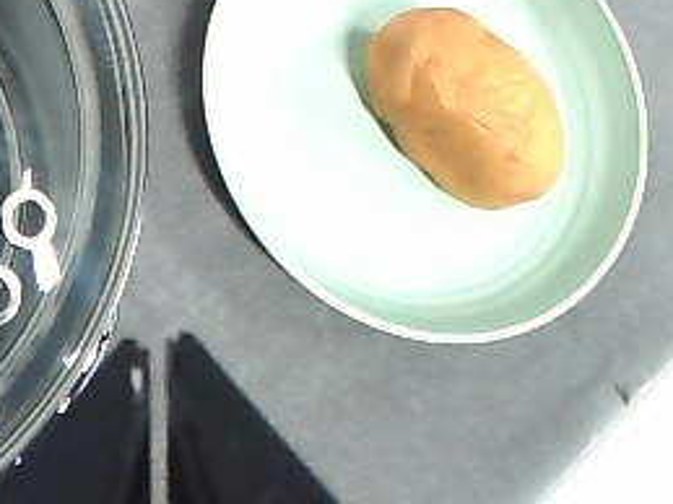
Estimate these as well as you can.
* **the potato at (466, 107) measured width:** 6.3 cm
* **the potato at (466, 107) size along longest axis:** 9.3 cm
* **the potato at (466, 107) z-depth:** 47.2 cm
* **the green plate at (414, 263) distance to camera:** 50.2 cm
